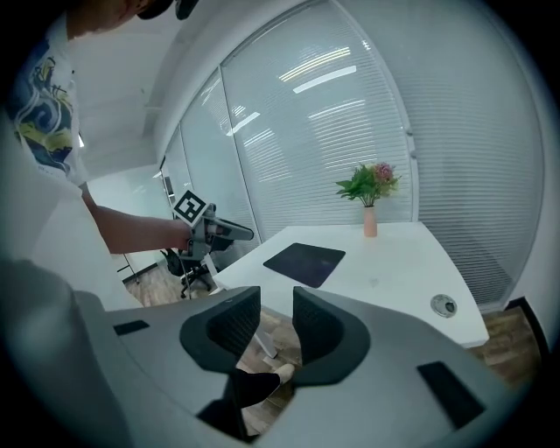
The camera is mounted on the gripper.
Which is further into the scene, point 242,213 or point 158,189?
Point 158,189 sits farther back.
Which is further into the scene, point 212,106 or point 385,220?
Point 212,106 sits farther back.
Which is further into the scene, point 177,273 or point 370,212?
Point 177,273 sits farther back.
Looking at this photo, what's the depth of point 256,168, in m?
0.957 m.
